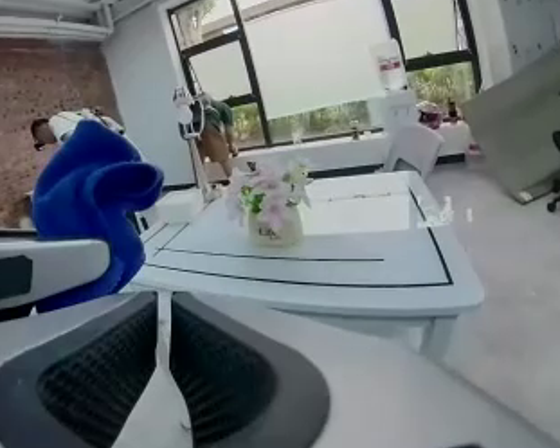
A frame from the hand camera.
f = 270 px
Query: distance point [254, 20] and point [256, 49]
I need it in m. Answer in JSON.
Result: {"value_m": 0.37}
Query: Where along the depth axis is point [29, 134], counting from the camera? I need it in m. Answer in JSON.
Result: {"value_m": 1.96}
Query: Do you see a flower pot anywhere? Answer in JSON.
Result: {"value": true}
